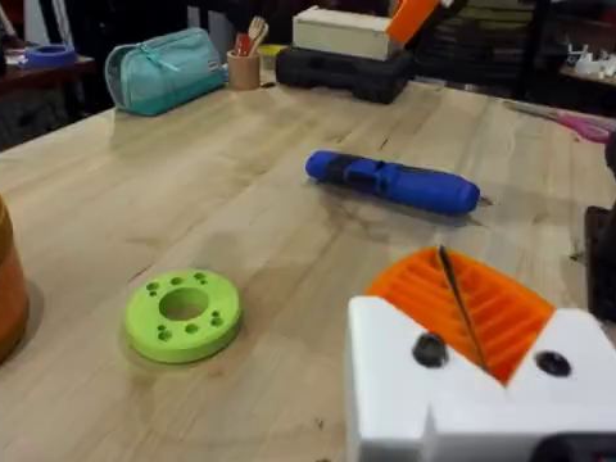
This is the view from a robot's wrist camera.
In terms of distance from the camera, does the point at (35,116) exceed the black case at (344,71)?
yes

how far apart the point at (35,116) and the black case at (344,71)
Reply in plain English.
It comes to 226.0 centimetres.

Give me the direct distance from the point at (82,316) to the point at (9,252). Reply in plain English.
I get 7.9 centimetres.

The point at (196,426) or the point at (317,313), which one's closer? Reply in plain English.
Looks like the point at (196,426).

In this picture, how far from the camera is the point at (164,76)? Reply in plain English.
It's roughly 72.7 centimetres from the lens.

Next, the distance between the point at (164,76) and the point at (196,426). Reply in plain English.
Roughly 57.8 centimetres.

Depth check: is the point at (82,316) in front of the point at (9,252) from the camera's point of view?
no

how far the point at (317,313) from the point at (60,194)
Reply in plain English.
Just about 33.2 centimetres.

